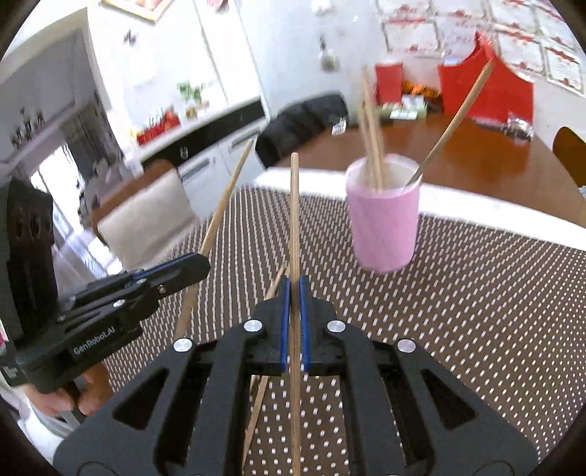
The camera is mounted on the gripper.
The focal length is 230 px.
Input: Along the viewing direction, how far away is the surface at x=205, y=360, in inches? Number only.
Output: 2.6
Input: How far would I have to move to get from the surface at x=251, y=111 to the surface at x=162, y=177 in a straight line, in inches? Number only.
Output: 29.6
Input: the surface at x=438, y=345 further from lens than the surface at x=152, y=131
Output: No
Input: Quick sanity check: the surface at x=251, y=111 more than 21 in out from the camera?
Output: Yes
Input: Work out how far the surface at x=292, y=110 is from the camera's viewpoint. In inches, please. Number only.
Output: 29.2
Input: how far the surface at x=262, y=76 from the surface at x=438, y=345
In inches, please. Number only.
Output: 60.0
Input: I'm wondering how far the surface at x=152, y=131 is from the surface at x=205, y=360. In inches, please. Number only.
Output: 47.6
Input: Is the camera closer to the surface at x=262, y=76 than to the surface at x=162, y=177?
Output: No
